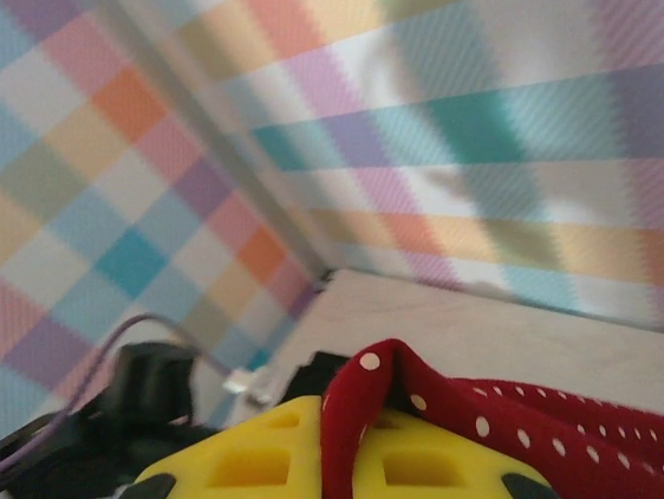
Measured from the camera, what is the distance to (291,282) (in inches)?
37.84

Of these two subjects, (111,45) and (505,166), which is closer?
(505,166)

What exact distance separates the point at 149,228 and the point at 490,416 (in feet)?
2.44

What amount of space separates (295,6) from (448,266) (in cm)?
42.0

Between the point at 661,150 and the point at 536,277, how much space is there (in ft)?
0.82

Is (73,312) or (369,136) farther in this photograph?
(73,312)

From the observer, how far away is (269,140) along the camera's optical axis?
728 mm

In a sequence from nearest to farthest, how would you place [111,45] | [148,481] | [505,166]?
[148,481]
[505,166]
[111,45]

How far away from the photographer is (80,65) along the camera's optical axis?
65.3 cm

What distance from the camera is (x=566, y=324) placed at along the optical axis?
60.5 cm

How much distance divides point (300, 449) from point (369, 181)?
606mm

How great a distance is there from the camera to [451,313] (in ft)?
2.35

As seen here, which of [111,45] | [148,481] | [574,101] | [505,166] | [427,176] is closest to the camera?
[148,481]

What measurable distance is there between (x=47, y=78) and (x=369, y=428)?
729 mm

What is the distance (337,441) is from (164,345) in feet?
1.36

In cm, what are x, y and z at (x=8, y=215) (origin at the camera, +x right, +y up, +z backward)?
(-43.3, 4.5, -61.4)

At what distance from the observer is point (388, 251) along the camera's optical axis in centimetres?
78.5

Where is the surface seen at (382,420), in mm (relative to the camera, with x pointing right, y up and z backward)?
(9, -29, -79)

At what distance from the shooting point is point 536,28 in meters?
0.36

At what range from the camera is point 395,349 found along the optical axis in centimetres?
7.9

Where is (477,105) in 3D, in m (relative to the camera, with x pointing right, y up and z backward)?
(0.143, 0.140, -0.453)

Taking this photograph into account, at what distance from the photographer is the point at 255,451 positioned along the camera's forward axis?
70 mm

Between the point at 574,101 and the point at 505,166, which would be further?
the point at 505,166
